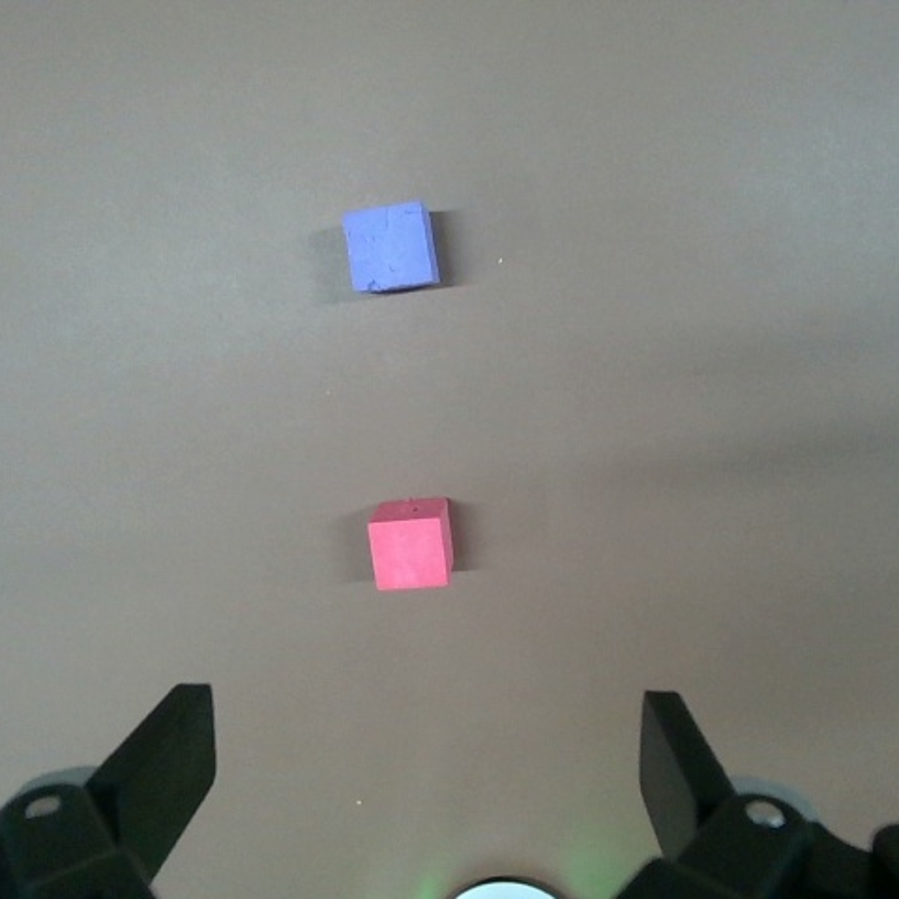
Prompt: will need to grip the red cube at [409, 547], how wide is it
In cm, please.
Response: Approx. 6.7 cm

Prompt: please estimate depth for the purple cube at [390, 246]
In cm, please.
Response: Approx. 54.3 cm

